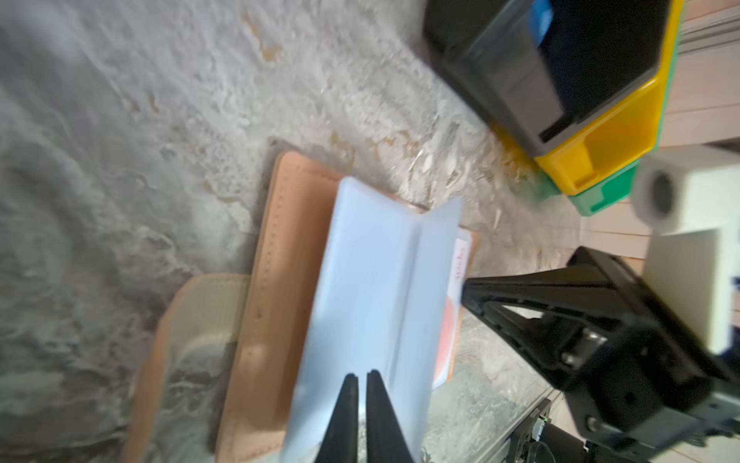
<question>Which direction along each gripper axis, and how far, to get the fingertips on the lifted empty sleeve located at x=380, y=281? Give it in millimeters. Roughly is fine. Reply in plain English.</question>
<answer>Estimate: 8 mm to the right, 17 mm up and 35 mm forward.</answer>
